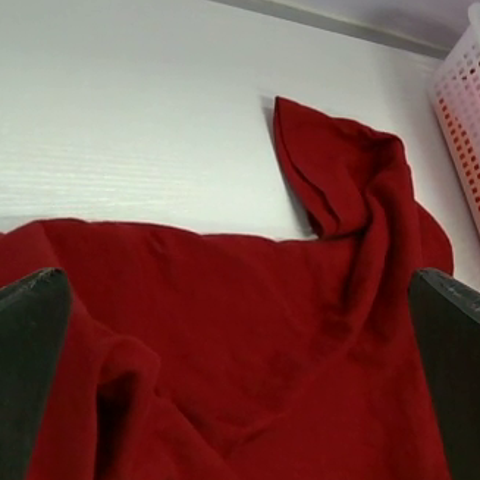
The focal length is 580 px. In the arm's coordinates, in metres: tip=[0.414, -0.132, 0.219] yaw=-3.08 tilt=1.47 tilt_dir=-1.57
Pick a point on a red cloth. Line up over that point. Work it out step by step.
Red cloth: pixel (241, 414)
Where the gripper would land: (33, 423)
Error right in the picture ≈ 0.123 m
Error up in the picture ≈ 0.020 m
Picture right, in the arm's axes = (cos(yaw), sin(yaw)) = (cos(-3.08), sin(-3.08)) = (-0.998, -0.062)
Picture up, in the arm's axes = (-sin(yaw), cos(yaw)) = (0.062, -0.998)
Move = error right · picture right + error up · picture up = 0.123 · (-0.998, -0.062) + 0.020 · (0.062, -0.998) = (-0.122, -0.028) m
Goal = tip + move = (0.414, -0.132) + (-0.122, -0.028) = (0.292, -0.160) m
Length of the move = √((-0.122)² + (-0.028)²) = 0.125 m
Lined up before the move (within 0.02 m)? 0.125 ≥ 0.02, so no
